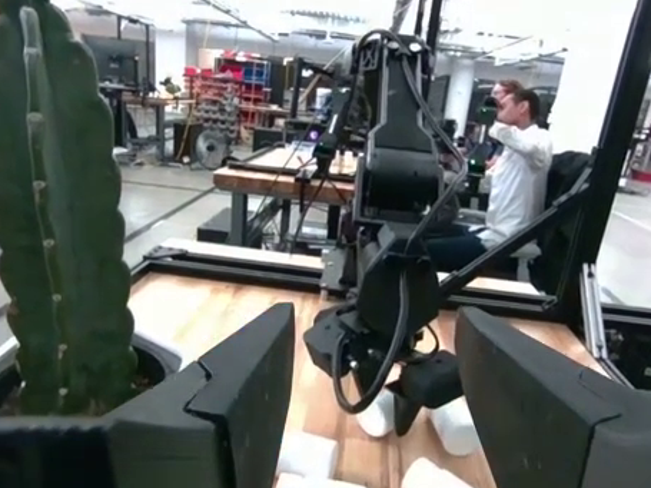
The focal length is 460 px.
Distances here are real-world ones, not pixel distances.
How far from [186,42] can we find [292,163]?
4.51m

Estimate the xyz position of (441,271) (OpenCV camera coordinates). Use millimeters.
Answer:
(570, 135, 2265)

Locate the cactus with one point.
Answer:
[50, 203]

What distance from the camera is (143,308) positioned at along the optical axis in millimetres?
688

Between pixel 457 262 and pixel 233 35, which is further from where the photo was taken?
pixel 233 35

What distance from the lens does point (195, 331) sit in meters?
0.64

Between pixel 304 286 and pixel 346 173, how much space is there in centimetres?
119.4

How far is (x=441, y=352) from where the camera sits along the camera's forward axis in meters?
0.42

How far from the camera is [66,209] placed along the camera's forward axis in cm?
25.7

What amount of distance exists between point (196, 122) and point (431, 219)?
5980 mm

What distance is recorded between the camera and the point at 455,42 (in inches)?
197.77

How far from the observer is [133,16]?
5560mm

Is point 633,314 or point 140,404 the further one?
point 633,314

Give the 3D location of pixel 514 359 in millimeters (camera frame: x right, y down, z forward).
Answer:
(31, 19, 74)

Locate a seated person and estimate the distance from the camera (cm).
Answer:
[515, 169], 224.9 cm

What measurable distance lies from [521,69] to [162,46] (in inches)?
167.72

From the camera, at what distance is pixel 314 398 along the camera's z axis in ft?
1.72

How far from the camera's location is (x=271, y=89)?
5503 millimetres

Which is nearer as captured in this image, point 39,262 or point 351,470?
point 39,262
